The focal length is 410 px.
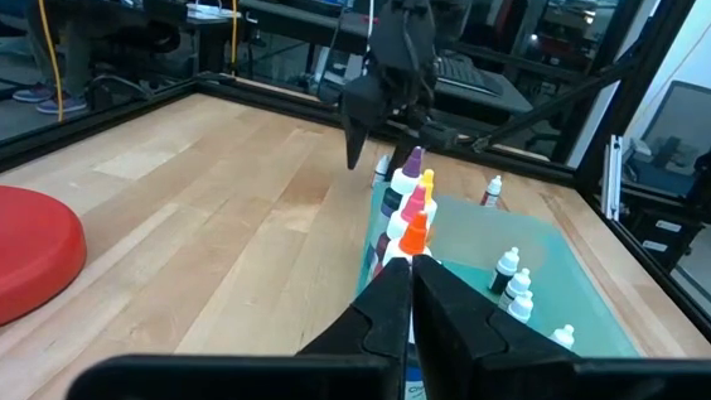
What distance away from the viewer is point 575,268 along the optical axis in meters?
0.355

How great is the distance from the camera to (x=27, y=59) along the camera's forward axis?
3101 millimetres

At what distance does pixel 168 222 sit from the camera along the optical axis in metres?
0.387

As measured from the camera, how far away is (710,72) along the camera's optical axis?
78.75 inches

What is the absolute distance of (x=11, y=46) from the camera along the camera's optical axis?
305.3 cm

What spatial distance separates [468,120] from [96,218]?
0.767 m

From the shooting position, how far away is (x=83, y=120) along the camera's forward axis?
519mm

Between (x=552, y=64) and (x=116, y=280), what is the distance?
318.6 cm

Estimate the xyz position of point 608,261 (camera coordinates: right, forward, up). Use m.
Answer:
(0.333, 0.518, -0.081)

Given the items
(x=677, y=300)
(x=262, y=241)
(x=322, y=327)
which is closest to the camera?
(x=322, y=327)

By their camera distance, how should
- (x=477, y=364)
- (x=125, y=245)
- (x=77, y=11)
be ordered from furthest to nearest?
(x=77, y=11) → (x=125, y=245) → (x=477, y=364)

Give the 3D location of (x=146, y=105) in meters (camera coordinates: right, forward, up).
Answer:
(-0.310, 0.622, 0.141)

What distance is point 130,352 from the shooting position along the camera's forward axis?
0.256m

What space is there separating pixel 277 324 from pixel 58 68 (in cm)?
215.9

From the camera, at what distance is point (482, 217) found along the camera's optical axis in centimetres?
40.1

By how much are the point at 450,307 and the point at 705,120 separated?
2535 mm

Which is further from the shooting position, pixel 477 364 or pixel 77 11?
pixel 77 11

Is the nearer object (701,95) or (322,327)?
(322,327)

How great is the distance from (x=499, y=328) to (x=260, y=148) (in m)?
0.569

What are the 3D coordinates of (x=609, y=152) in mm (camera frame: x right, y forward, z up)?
(447, 694, 84)

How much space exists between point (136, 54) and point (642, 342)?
7.296 ft

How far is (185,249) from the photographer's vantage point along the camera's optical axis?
1.175 feet

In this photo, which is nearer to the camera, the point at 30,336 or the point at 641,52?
the point at 30,336
